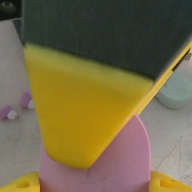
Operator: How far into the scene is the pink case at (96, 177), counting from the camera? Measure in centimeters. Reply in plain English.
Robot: Measured from the camera, the pink case at (96, 177) is 7.6 cm away.
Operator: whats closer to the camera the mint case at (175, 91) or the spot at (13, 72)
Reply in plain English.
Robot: Of the spot at (13, 72) and the mint case at (175, 91), the one nearer the lens is the mint case at (175, 91).
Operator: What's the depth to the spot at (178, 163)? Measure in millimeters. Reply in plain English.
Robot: The spot at (178, 163) sits 260 mm from the camera.
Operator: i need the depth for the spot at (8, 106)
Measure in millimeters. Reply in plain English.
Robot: The camera sees the spot at (8, 106) at a depth of 298 mm.
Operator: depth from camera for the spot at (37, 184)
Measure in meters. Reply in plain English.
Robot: The spot at (37, 184) lies at roughly 0.077 m from the camera.
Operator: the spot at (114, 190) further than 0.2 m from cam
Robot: No
